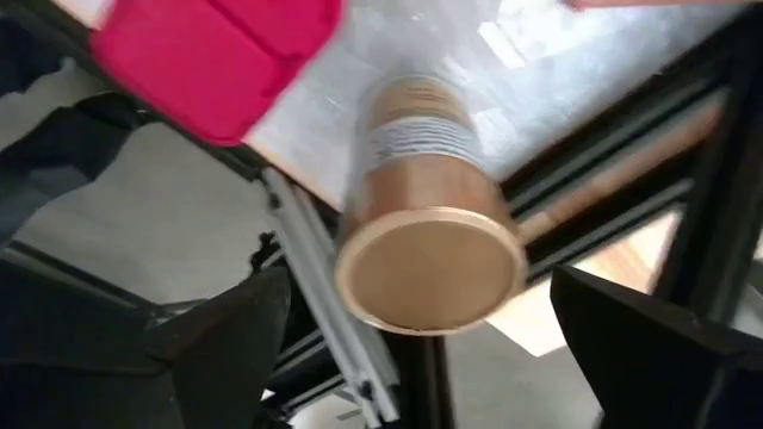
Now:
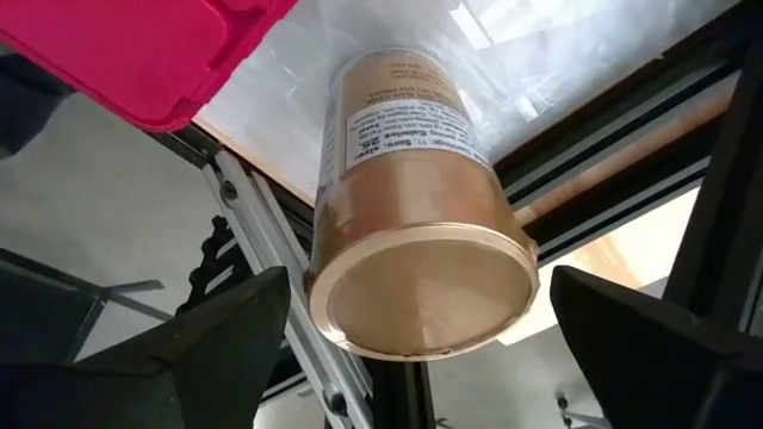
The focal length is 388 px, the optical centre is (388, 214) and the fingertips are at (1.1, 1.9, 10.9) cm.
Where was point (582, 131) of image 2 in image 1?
[587, 142]
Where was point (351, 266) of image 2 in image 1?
[366, 244]
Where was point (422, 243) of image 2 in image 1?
[424, 223]
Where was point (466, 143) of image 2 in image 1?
[465, 150]
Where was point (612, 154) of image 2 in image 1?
[620, 161]
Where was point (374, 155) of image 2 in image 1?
[388, 160]
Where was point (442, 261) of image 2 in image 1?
[441, 240]
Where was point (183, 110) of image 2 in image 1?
[245, 129]
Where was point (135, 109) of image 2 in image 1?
[209, 128]
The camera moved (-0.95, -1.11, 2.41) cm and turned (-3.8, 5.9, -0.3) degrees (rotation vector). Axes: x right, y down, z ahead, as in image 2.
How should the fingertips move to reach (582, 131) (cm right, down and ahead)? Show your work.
In image 1: (587, 142)
Lens distortion: small
With the camera's turn undone = (587, 142) rotated by (3.8, -5.9, 0.3) degrees = (542, 120)
Disparity in x = 542 − 582 = -40 px
Pixels from centre = 542 − 388 = 154 px
Depth = (focal length × move right − pixels from centre × move ahead) / disparity = (388 × (-0.95) − 154 × 2.41) / (-40) = (-368.6 − 371.14) / (-40) = -739.74 / (-40) = 18.5 cm
Right of the camera = (x − centre x) × depth / focal length = (582 − 388) × 18.5 / 388 = 9.2 cm
Down from the camera = (y − centre y) × depth / focal length = (131 − 214) × 18.5 / 388 = -4.0 cm
Offset = (right, down, depth) − fingertips = (9.2, -4.0, 18.5) − (1.1, 1.9, 10.9) = (8.1, -5.9, 7.6) cm
Between the fingers? no
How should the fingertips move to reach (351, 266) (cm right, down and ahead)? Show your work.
In image 1: (366, 244)
Lens distortion: small
With the camera's turn undone = (366, 244) rotated by (3.8, -5.9, 0.3) degrees = (326, 218)
Disparity in y = 218 − 266 = -48 px
Pixels from centre = 218 − 214 = 4 px
Depth = (focal length × move down − pixels from centre × move ahead) / disparity = (388 × (-1.11) − 4 × 2.41) / (-48) = (-430.68 − 9.64) / (-48) = -440.32 / (-48) = 9.2 cm
Right of the camera = (x − centre x) × depth / focal length = (351 − 388) × 9.2 / 388 = -0.9 cm
Down from the camera = (y − centre y) × depth / focal length = (266 − 214) × 9.2 / 388 = 1.2 cm
Offset = (right, down, depth) − fingertips = (-0.9, 1.2, 9.2) − (1.1, 1.9, 10.9) = (-2.0, -0.7, -1.7) cm
Between the fingers? maybe
